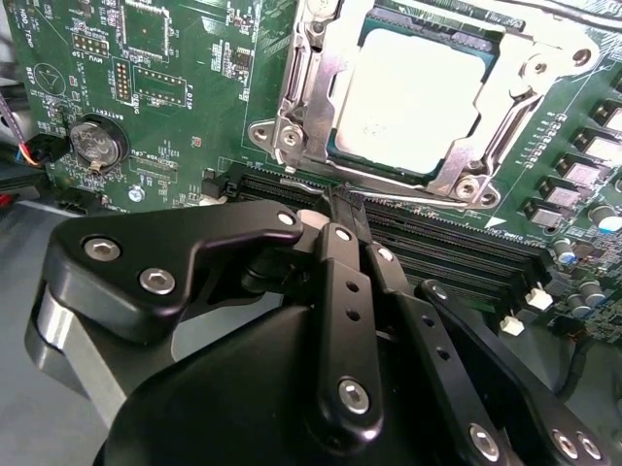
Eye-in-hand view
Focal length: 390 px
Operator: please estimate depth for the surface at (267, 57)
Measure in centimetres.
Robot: Depth: 13.1 centimetres.
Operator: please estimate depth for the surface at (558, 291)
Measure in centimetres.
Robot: Depth: 15.5 centimetres.
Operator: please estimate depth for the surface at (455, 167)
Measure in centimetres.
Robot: Depth: 14.0 centimetres.
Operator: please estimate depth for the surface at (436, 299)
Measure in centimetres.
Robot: Depth: 11.4 centimetres.
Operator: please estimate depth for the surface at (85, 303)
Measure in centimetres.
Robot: Depth: 6.9 centimetres.
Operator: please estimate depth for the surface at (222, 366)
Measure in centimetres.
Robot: Depth: 6.7 centimetres.
